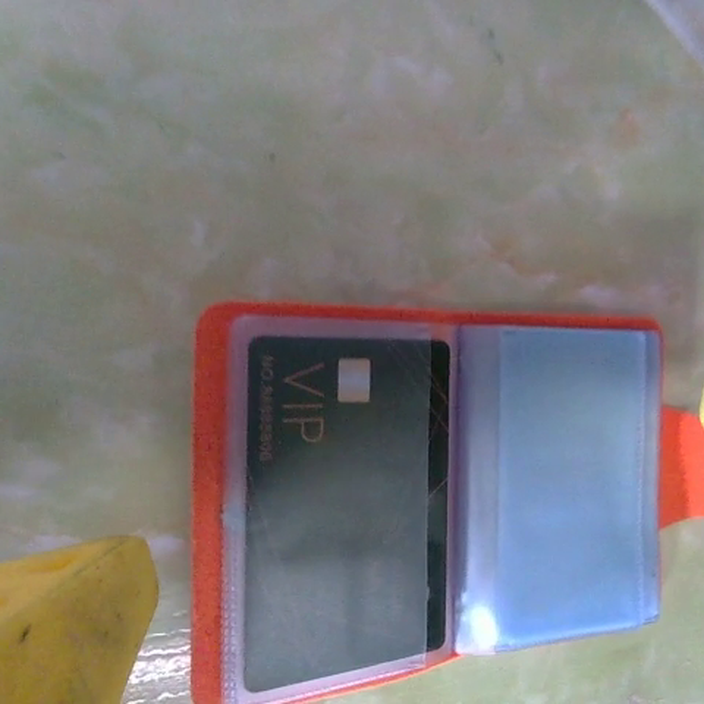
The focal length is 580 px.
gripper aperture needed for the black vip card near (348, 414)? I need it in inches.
about 2.1 inches
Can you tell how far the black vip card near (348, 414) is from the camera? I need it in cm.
about 14.8 centimetres
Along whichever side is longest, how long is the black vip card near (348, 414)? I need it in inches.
about 3.3 inches
